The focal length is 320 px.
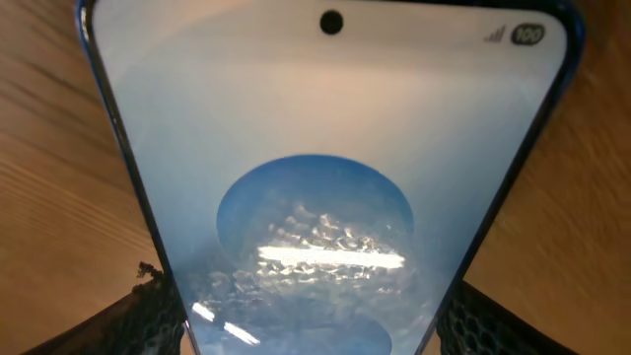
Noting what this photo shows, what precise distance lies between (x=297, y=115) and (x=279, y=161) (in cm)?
1.1

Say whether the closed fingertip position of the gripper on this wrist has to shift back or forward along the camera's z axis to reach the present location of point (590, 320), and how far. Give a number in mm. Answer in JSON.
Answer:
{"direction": "forward", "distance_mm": 31}

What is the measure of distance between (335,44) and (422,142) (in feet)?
0.083

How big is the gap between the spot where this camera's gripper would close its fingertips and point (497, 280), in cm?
6.4

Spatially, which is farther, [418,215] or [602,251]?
[602,251]

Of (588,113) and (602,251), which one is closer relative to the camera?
(588,113)

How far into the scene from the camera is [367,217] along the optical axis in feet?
0.240

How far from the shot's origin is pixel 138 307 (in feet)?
0.242

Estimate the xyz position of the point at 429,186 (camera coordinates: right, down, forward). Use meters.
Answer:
(0.024, 0.002, 0.068)

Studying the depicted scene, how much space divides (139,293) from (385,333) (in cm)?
6.9

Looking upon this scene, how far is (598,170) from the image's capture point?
0.077 metres

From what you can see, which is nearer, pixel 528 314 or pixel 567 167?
pixel 567 167

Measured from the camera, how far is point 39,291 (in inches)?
4.53

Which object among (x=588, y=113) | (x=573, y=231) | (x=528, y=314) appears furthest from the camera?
(x=528, y=314)

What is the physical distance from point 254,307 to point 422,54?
2.99 inches

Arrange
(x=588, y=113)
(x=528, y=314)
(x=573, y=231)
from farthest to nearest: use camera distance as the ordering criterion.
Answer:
(x=528, y=314) → (x=573, y=231) → (x=588, y=113)

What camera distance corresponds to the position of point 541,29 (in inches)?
2.05

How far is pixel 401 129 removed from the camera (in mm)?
62

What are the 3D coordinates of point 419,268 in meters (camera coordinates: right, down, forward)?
(0.026, 0.023, 0.081)

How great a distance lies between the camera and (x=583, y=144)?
7.3cm

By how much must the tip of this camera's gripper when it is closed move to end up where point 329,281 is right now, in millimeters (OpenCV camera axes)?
(5, -6, -11)

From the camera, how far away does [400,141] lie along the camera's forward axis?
0.063 m

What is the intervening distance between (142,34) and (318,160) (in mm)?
38

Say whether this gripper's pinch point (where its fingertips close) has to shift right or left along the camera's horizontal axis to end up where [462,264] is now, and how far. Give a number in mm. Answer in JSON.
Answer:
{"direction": "right", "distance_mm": 38}

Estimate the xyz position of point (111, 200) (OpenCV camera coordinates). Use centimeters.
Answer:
(-5.5, 0.6, 8.6)

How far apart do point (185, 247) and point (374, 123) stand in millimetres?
53

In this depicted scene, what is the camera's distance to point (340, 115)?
0.061m
